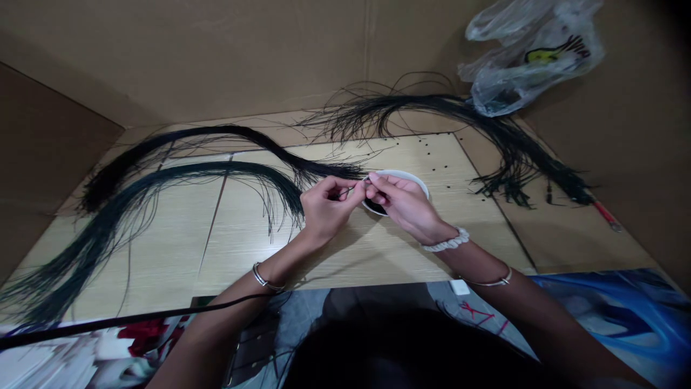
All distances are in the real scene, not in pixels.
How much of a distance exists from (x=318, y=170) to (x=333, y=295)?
40.6cm

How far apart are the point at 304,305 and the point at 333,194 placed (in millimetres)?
1020

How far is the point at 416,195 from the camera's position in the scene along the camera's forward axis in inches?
8.33

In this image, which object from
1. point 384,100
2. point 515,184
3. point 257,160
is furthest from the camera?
point 384,100

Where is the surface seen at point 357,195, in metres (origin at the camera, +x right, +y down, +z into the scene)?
(0.018, -0.001, 0.217)

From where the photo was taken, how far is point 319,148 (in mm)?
402

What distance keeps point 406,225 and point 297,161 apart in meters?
0.296

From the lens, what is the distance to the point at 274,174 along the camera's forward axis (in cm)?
37.4

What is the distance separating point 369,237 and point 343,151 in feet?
0.852

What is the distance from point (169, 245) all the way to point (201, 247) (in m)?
0.066

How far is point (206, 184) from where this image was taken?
1.250 ft

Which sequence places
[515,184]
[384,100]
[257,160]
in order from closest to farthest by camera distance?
[515,184] < [257,160] < [384,100]

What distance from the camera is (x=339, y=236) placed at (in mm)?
306

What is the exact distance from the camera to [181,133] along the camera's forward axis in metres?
0.454

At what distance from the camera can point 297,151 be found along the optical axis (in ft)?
1.315

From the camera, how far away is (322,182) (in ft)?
0.686

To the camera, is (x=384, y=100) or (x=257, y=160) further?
(x=384, y=100)

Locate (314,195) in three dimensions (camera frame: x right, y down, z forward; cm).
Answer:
(-3.4, -0.1, 20.2)

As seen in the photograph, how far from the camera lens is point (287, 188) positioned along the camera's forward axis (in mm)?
350

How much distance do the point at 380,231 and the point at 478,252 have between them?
0.453 feet

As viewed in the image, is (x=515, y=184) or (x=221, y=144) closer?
(x=515, y=184)

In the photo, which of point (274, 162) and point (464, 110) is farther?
point (464, 110)

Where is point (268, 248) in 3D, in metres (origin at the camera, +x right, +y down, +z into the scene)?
(-0.136, 0.126, 0.303)
